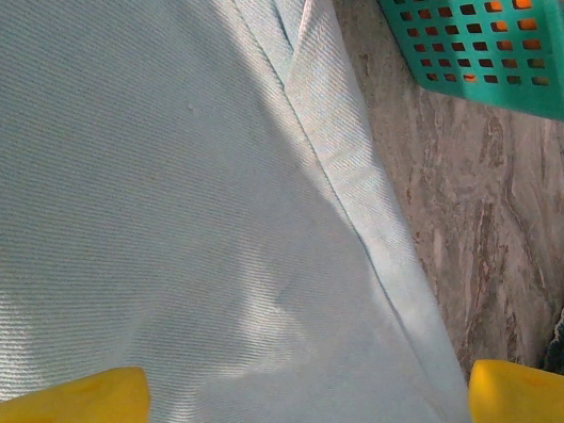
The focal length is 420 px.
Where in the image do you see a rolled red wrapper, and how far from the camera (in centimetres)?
not visible

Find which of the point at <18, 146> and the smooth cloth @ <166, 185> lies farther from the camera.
the smooth cloth @ <166, 185>

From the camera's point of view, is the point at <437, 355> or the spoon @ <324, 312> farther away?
can't see any spoon

